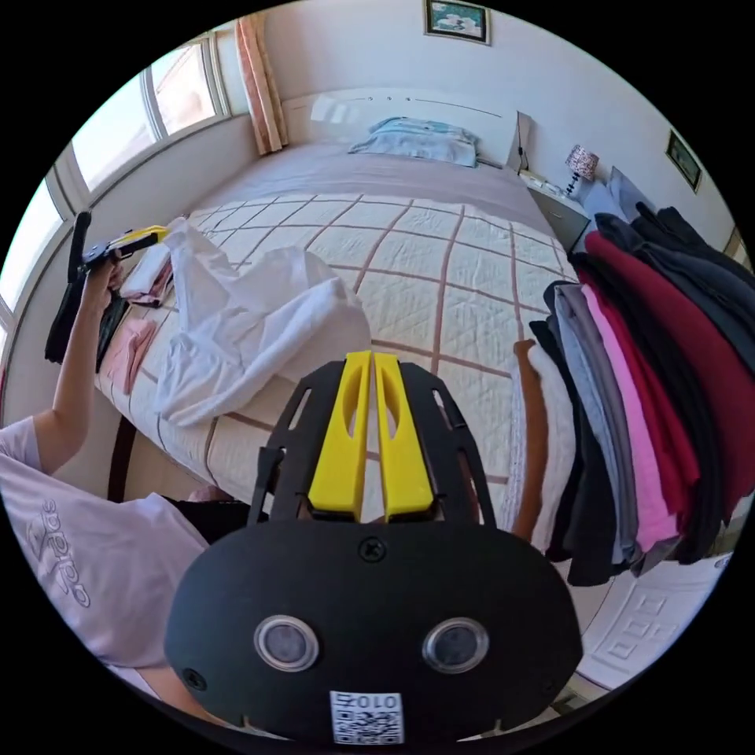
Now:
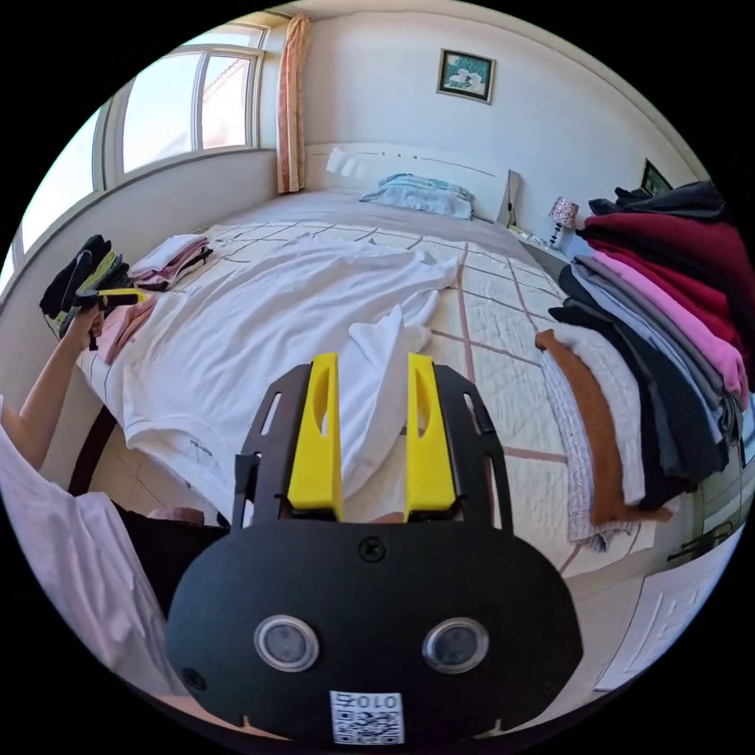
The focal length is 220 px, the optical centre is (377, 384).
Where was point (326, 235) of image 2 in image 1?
[305, 214]
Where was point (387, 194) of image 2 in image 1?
[378, 143]
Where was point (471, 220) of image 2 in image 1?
[475, 167]
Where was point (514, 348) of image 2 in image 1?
[489, 357]
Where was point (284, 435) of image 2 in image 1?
moved
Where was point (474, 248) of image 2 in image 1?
[472, 212]
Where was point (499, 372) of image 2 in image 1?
[465, 387]
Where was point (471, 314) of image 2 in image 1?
[448, 317]
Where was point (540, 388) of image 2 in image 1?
[505, 405]
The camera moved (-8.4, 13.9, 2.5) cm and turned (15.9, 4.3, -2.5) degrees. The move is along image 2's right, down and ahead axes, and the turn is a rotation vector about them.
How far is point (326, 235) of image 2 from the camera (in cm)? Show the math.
Same point in image 1: (305, 214)
Lens distortion: too large to triangulate
Depth by eye ≈ 69.0 cm
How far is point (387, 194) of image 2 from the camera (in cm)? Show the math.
Same point in image 1: (378, 143)
Lens distortion: too large to triangulate
Depth by eye ≈ 124.9 cm
